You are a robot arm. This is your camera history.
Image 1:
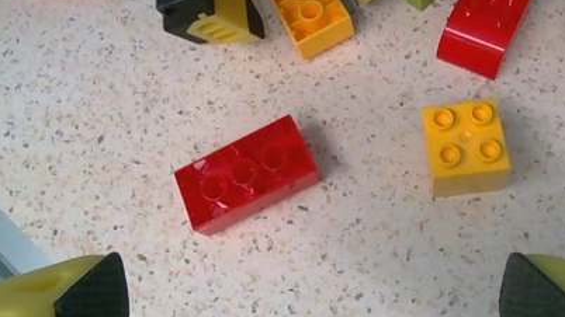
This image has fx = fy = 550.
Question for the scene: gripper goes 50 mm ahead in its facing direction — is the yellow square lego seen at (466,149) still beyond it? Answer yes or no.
yes

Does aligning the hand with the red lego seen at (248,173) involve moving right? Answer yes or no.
no

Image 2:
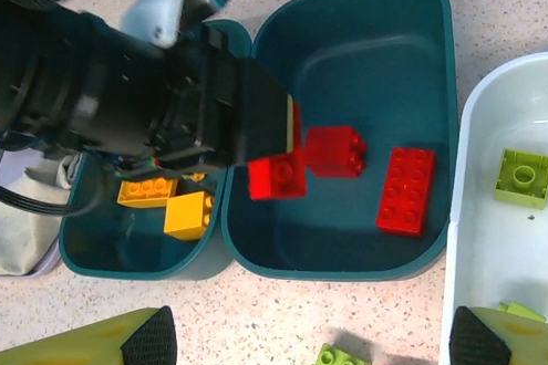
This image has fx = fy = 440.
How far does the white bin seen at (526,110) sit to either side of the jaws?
The lateral shift required before the jaws line up with the white bin seen at (526,110) is 150 mm right.

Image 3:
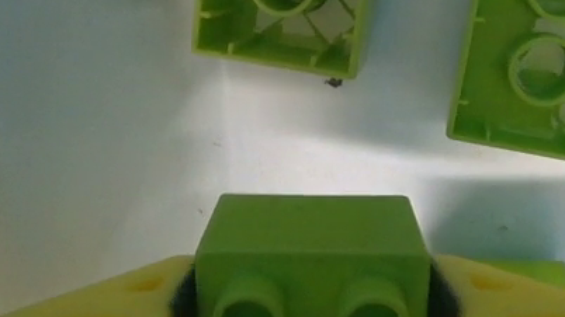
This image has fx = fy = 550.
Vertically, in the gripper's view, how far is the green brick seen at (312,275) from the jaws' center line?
In the wrist view, the vertical jog that puts the tool tip in line with the green brick seen at (312,275) is 14 mm up.

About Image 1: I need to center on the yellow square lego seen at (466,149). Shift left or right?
For alignment with the yellow square lego seen at (466,149), the direction of travel is right.

